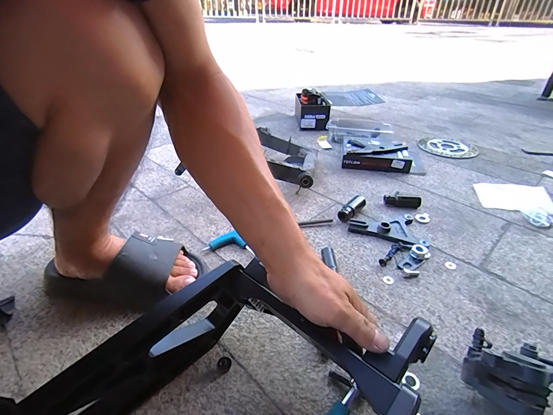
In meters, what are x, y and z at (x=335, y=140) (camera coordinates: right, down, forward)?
(0.185, -0.212, 0.976)

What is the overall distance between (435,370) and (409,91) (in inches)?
57.43

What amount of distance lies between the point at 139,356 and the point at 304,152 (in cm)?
64.7

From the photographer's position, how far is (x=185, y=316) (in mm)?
345

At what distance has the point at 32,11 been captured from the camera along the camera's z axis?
0.190 m

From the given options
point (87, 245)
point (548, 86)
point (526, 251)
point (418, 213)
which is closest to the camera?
point (87, 245)

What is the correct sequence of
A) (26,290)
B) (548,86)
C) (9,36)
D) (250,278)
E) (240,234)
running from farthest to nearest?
(548,86)
(26,290)
(250,278)
(240,234)
(9,36)

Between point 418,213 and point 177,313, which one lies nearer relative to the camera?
point 177,313

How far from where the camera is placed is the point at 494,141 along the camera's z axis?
99.1 centimetres

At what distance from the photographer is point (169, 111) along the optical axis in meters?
0.308

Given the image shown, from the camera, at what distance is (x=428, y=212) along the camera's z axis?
666 mm

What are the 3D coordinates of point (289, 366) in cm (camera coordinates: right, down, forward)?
(1.6, 19.8, 38.5)

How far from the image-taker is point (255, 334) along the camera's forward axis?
0.421m

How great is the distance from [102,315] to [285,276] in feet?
1.036

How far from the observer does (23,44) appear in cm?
19.8

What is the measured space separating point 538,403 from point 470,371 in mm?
59

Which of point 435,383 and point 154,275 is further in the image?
point 154,275

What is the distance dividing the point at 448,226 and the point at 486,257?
9.4 centimetres

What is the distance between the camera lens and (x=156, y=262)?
0.460m

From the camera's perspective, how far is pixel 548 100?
1.368 meters

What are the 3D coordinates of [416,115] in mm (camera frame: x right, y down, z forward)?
(554, -367, 1229)

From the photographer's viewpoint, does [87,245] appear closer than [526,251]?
Yes

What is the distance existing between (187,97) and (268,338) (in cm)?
31.5
